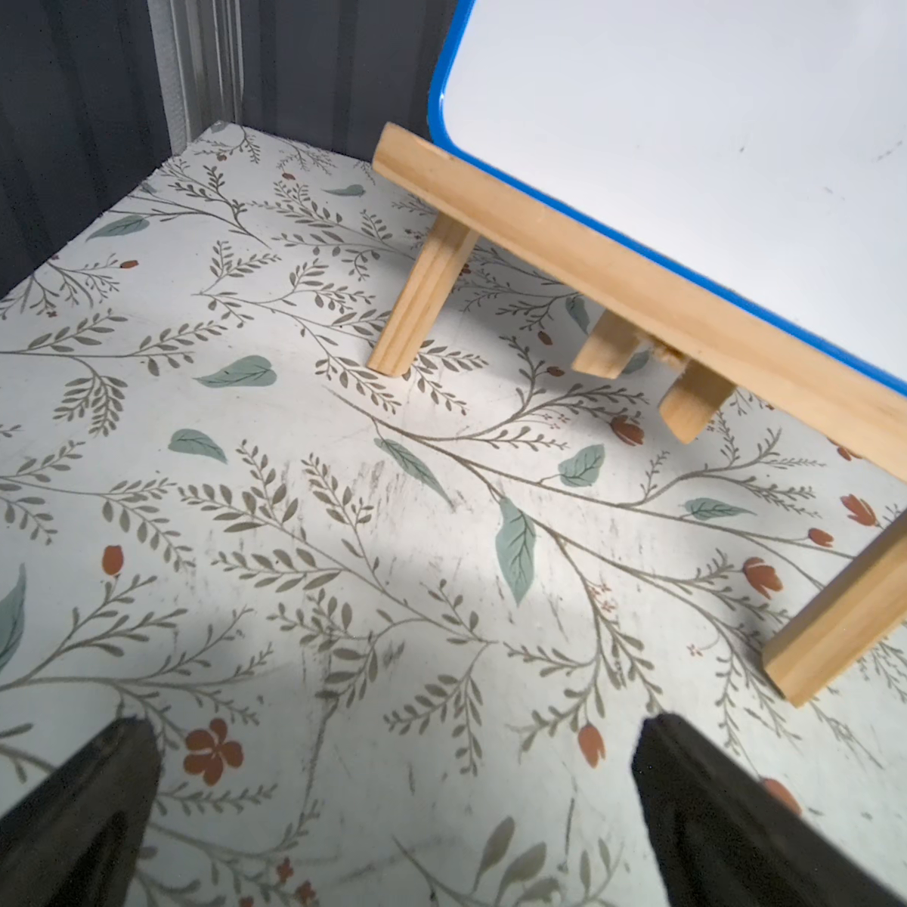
I'm aiming for the wooden easel seen at column 686, row 339: left or right from here? Answer: Going by the photo, right.
Can you tell how far the wooden easel seen at column 686, row 339 is from the camera? A rough figure will do. Answer: Estimated at 144 mm.
